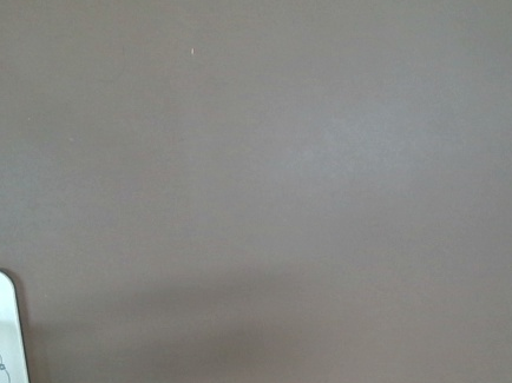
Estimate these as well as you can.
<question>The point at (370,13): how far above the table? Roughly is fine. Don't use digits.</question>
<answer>Zero centimetres.</answer>
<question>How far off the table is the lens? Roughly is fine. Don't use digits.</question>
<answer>Sixty-three centimetres.</answer>
